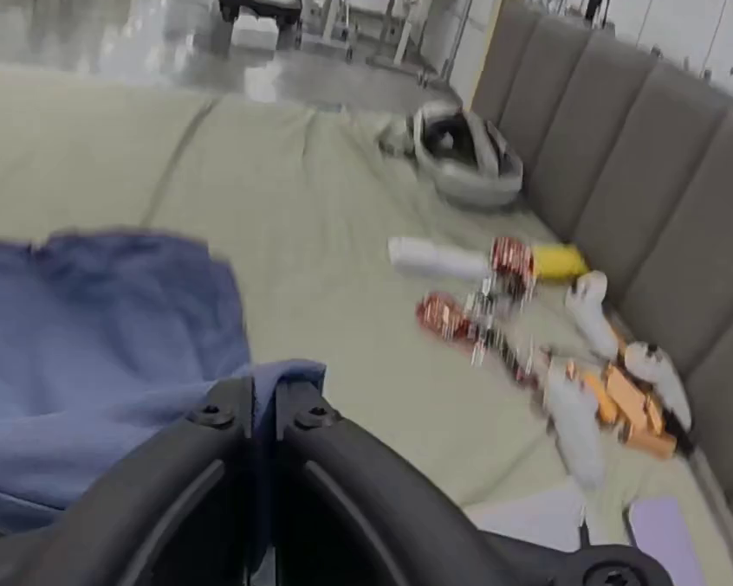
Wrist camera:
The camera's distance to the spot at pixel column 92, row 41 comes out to 101.5in.
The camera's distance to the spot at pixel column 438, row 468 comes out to 16.9in.
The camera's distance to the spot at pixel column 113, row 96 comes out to 31.4in.
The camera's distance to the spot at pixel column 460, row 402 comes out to 19.6in.
